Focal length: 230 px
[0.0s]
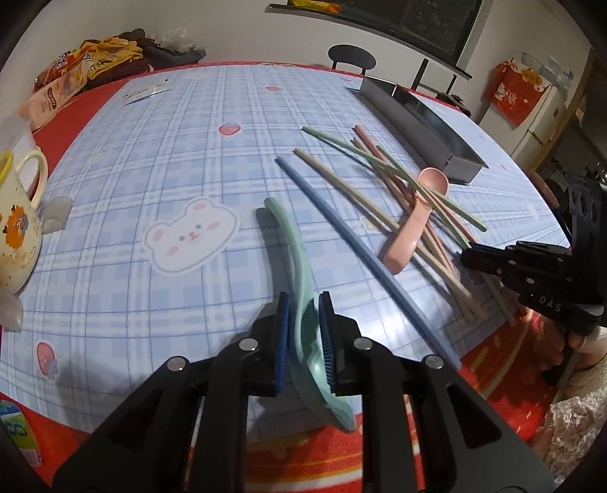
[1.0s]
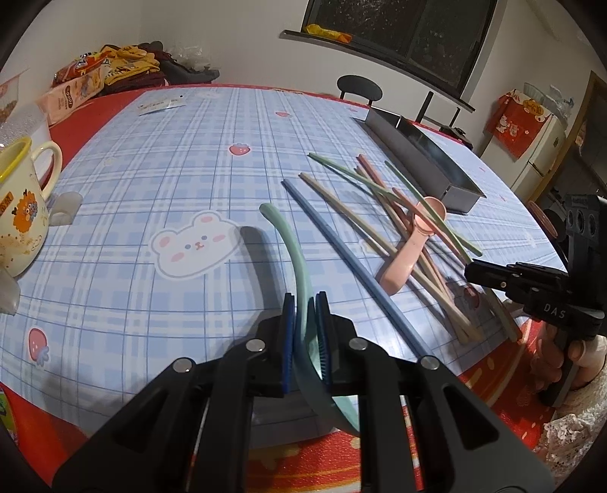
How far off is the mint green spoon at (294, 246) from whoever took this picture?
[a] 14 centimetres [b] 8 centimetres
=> a
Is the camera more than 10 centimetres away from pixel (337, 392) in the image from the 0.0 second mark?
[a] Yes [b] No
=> b
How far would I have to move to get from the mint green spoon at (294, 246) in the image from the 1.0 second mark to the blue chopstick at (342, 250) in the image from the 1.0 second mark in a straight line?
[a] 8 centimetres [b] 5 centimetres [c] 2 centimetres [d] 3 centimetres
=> b
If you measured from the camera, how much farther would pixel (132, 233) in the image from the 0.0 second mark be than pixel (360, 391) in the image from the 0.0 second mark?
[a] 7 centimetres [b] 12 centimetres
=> a
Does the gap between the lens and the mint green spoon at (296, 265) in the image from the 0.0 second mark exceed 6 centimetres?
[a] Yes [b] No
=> a
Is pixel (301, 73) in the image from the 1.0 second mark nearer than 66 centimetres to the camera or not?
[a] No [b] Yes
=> a
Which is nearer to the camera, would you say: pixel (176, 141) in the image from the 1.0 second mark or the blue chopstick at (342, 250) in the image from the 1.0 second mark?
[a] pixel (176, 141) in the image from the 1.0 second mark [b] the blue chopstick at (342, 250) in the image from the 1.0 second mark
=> b
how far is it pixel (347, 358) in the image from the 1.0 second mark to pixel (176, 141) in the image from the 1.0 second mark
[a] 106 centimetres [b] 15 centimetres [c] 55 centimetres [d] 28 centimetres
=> d
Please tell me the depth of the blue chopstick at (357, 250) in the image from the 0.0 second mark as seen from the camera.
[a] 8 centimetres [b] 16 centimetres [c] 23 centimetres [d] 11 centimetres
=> b
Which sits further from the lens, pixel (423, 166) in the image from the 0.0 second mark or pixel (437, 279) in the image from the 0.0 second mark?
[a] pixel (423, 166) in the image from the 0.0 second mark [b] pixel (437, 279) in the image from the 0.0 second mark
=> a
